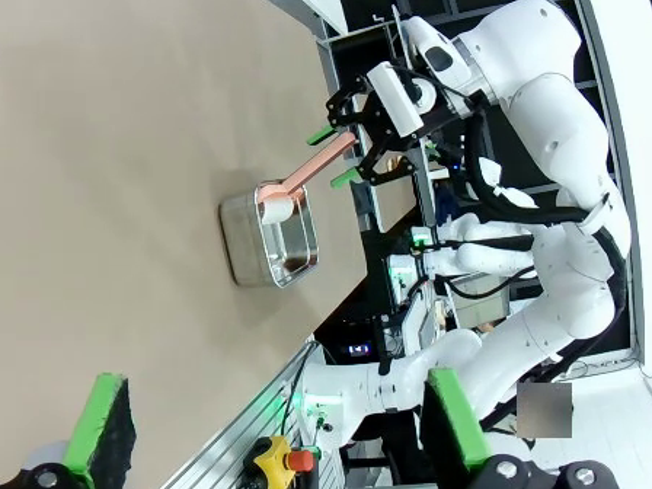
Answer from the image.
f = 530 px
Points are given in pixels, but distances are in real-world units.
- est. distance pixel (610, 418) to pixel (275, 403): 381 centimeters
- camera-to-pixel (521, 483) distance: 10 centimeters
- lens-to-pixel (82, 376) distance: 36 centimeters
- pixel (345, 371) distance to camera: 111 centimeters
- 3D distance between pixel (82, 376) and pixel (521, 483): 35 centimeters
- pixel (275, 403) range from camera: 100 centimeters
- pixel (272, 96) distance from viewpoint: 85 centimeters
- pixel (104, 306) camera distance: 40 centimeters
